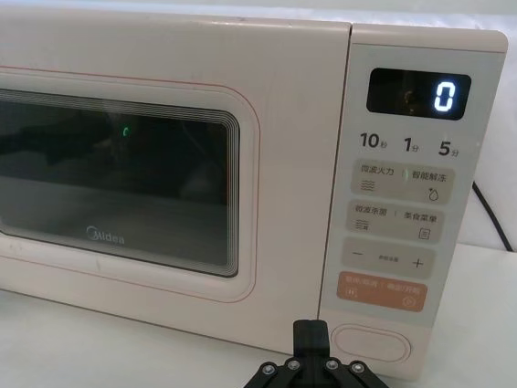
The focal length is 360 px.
- Could you check which is nearer to the camera, the wide pill-shaped button or the display?
= display
- Can you estimate how long the orange key is? In millimeters, please. Roughly is fine. Leave out the unit.
= 58
- depth of the orange key
In millimeters, please. Roughly is fine. Leave out the unit.
= 245
